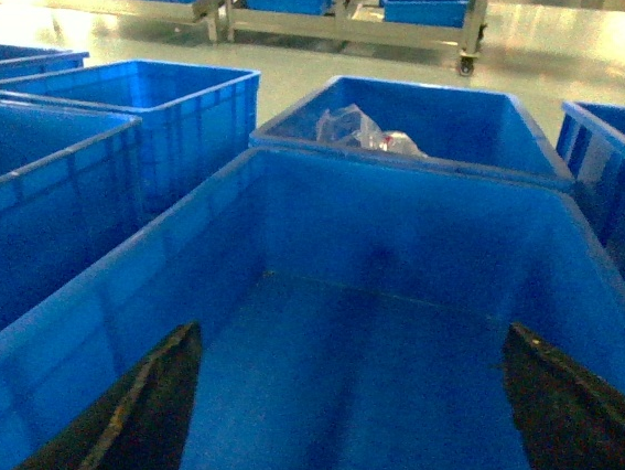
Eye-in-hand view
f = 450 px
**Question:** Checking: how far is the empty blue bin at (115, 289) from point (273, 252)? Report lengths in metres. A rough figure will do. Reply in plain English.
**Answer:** Around 0.27 metres, point to point.

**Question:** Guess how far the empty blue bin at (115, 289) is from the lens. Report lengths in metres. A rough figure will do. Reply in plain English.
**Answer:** It's roughly 0.27 metres from the lens.

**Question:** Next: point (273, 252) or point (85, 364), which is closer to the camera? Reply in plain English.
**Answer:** Point (85, 364) is in front.

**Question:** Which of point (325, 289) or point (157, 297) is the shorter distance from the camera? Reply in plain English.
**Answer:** Looks like point (157, 297).

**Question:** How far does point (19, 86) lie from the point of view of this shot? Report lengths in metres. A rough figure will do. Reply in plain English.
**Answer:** Somewhere near 0.71 metres.

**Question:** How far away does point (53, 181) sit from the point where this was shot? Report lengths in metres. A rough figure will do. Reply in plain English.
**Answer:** 0.43 metres.

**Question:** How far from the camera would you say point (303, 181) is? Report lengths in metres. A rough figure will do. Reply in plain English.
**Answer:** The depth is 0.48 metres.

